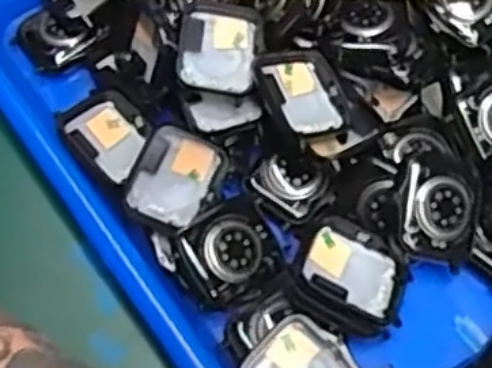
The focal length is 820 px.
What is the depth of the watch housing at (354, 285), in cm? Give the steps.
Edge pixels: (293, 263), (397, 316)
Real span ≈ 4.7 cm
Span in pixels = √((397 - 293)² + (316 - 263)²) = 117 px
Depth = focal length × real span / span in pixels = 820 × 4.7 / 117 = 32.9 cm
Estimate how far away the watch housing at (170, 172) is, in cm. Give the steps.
Edge pixels: (199, 137), (154, 225)
Real span ≈ 4.3 cm
Span in pixels = √((199 - 154)² + (225 - 137)²) = 99 px
Depth = focal length × real span / span in pixels = 820 × 4.3 / 99 = 35.6 cm
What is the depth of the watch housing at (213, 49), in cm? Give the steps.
Edge pixels: (219, 5), (220, 93)
Real span ≈ 4.0 cm
Span in pixels = √((220 - 219)² + (93 - 5)²) = 88 px
Depth = focal length × real span / span in pixels = 820 × 4.0 / 88 = 37.3 cm
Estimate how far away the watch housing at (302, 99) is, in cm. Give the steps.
Edge pixels: (260, 94), (345, 95)
Real span ≈ 3.7 cm
Span in pixels = √((345 - 260)² + (95 - 94)²) = 85 px
Depth = focal length × real span / span in pixels = 820 × 3.7 / 85 = 35.7 cm
